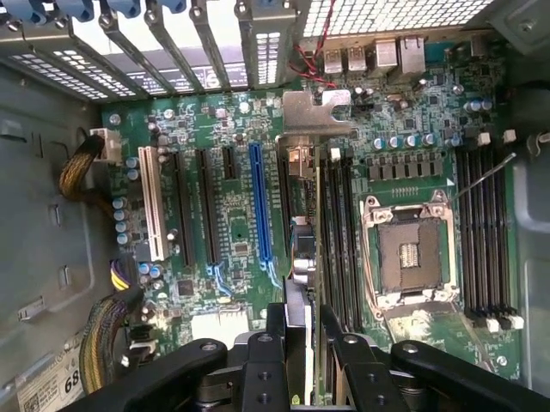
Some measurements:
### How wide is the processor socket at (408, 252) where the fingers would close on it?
Roughly 0.08 m.

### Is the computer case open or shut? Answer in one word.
Open

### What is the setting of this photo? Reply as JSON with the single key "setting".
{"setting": "inside an open computer case"}

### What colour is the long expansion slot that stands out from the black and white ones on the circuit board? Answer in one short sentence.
The slot that stands out is blue.

